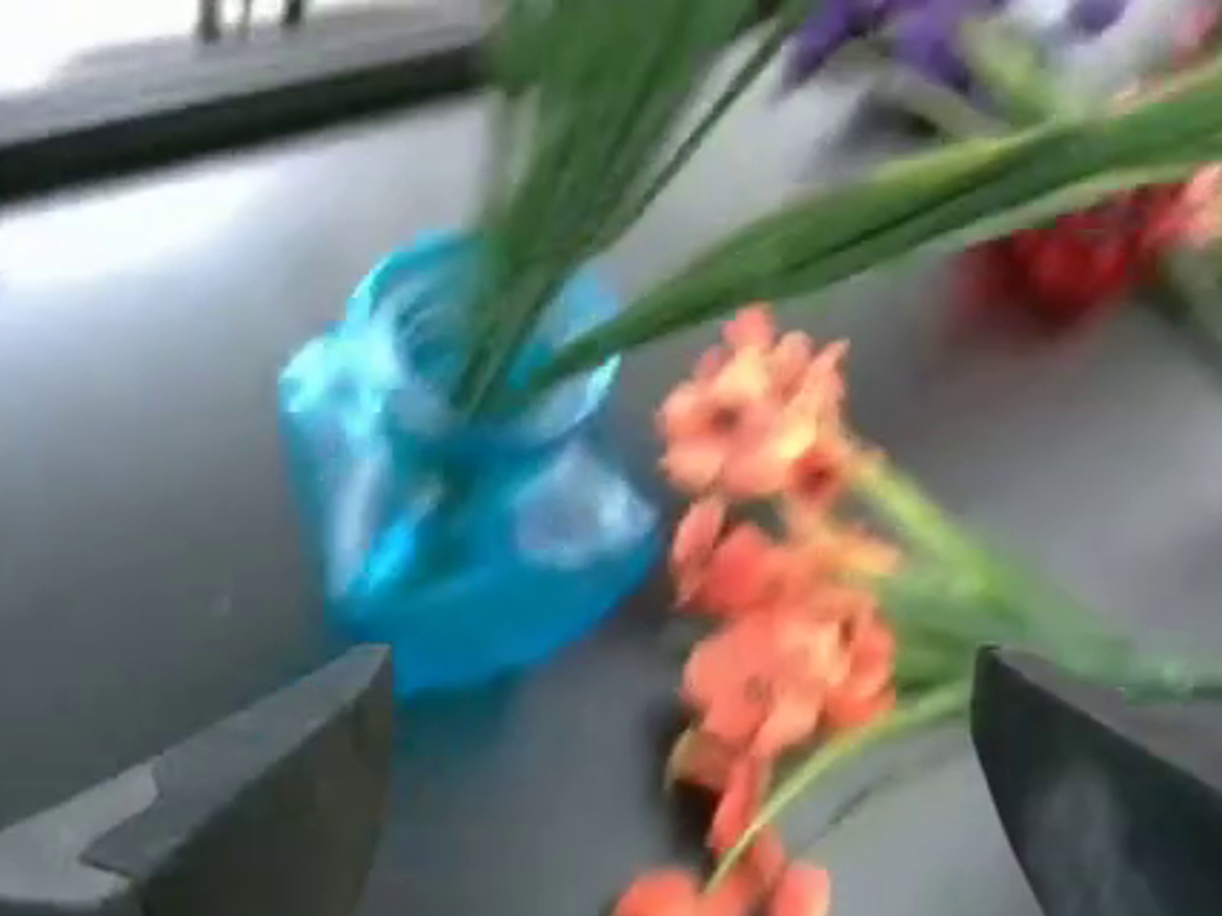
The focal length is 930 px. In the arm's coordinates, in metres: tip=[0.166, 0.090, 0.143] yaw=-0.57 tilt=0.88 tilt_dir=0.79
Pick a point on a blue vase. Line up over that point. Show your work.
Blue vase: pixel (456, 516)
Spot straight below the gripper: (503, 875)
Offset right in the picture ≈ -0.025 m
Offset up in the picture ≈ 0.053 m
Picture right, in the arm's axes = (cos(yaw), sin(yaw)) = (cos(-0.57), sin(-0.57)) = (0.842, -0.540)
Picture up, in the arm's axes = (-sin(yaw), cos(yaw)) = (0.540, 0.842)
Move = offset right * picture right + offset up * picture up = -0.025 * (0.842, -0.540) + 0.053 * (0.540, 0.842) = (0.008, 0.058) m
New position = tip + move = (0.166, 0.090) + (0.008, 0.058) = (0.174, 0.148) m
Distance to move = sqrt(0.008^2 + 0.058^2) = 0.059 m
Lined up already (within 0.02 m)? 0.059 >= 0.02, so no
